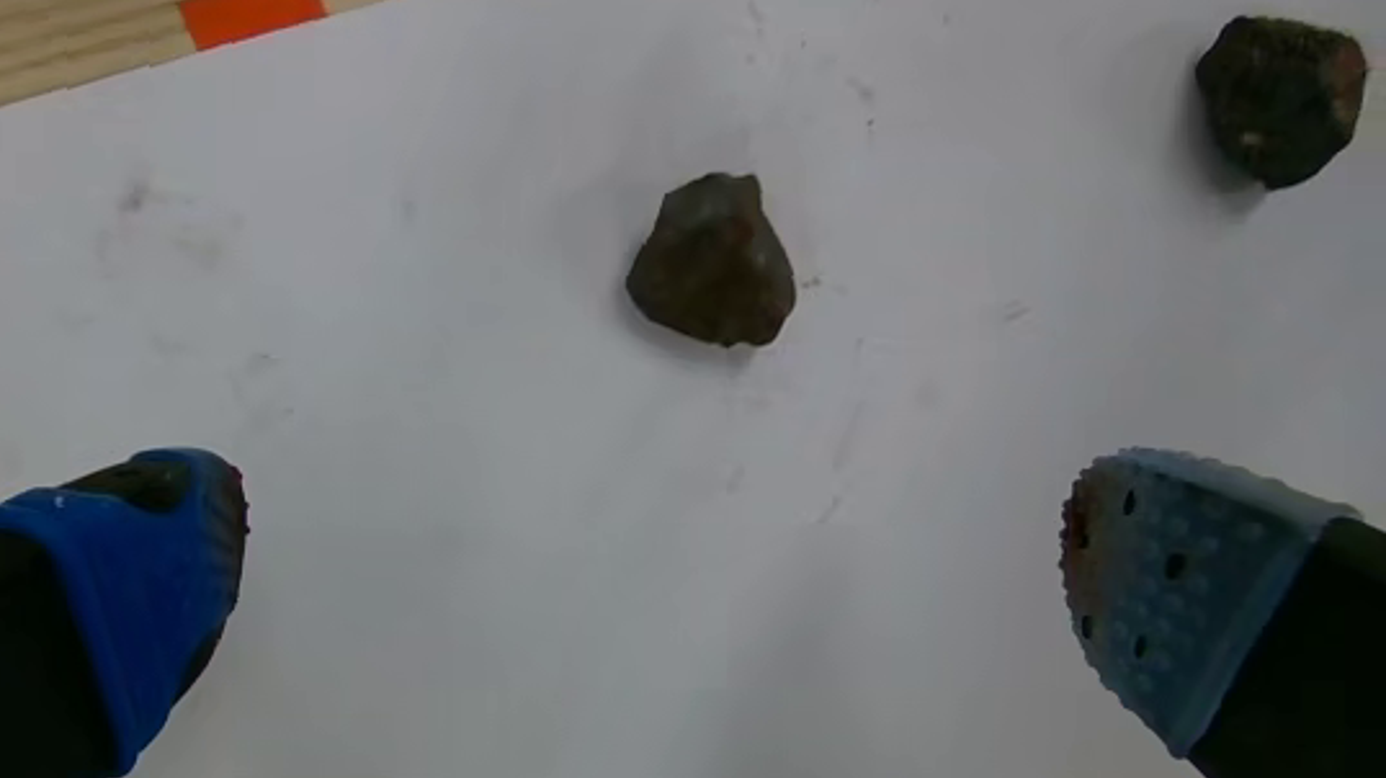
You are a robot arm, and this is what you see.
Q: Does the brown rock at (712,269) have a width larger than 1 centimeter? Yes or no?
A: yes
